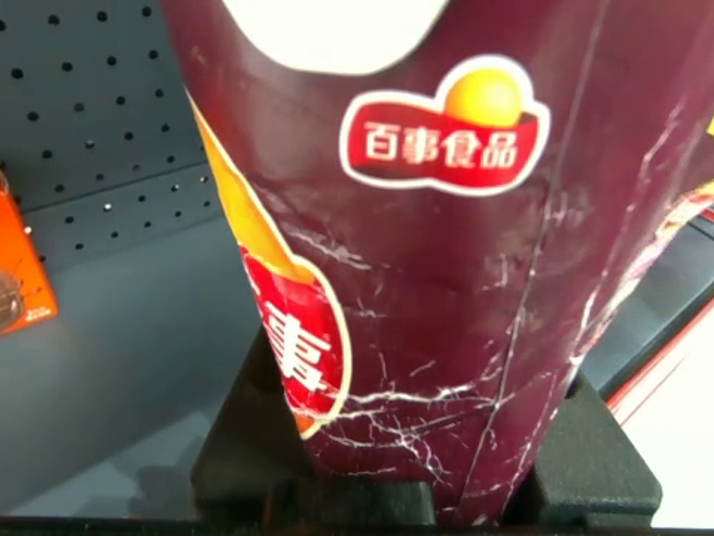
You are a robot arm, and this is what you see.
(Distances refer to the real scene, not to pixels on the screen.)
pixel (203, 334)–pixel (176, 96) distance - 156 mm
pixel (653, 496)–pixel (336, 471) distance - 44 mm
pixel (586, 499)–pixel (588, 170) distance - 50 mm
